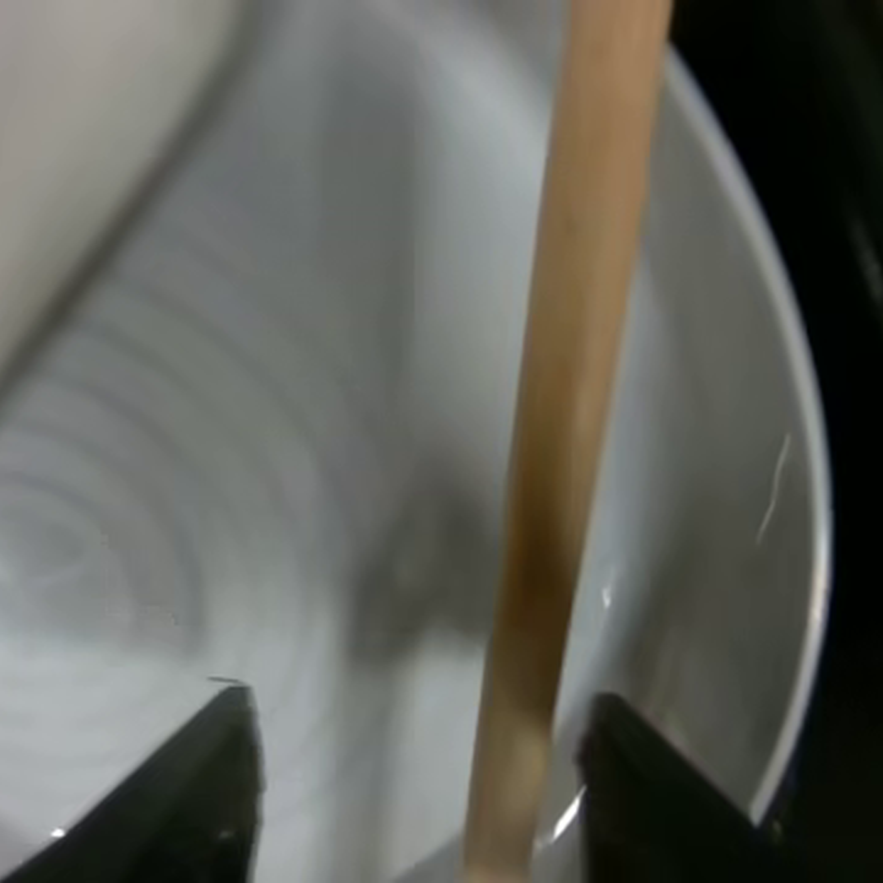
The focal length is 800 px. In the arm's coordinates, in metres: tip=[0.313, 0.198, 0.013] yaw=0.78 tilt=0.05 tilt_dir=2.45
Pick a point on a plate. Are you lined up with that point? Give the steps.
Plate: at (209, 523)
Going straight down, the gripper lands at: (407, 640)
Offset right in the image ≈ -0.026 m
Offset up in the image ≈ 0.018 m
Image right, in the arm's axes = (cos(yaw), sin(yaw)) = (cos(0.78), sin(0.78)) = (0.711, 0.703)
Image up, in the arm's axes = (-sin(yaw), cos(yaw)) = (-0.703, 0.711)
Move = offset right × image right + offset up × image up = -0.026 × (0.711, 0.703) + 0.018 × (-0.703, 0.711) = (-0.031, -0.005) m
New position = tip + move = (0.313, 0.198) + (-0.031, -0.005) = (0.282, 0.193) m
Distance to move = √((-0.031)² + (-0.005)²) = 0.031 m
Lined up (within 0.02 m)? 0.031 ≥ 0.02, so no
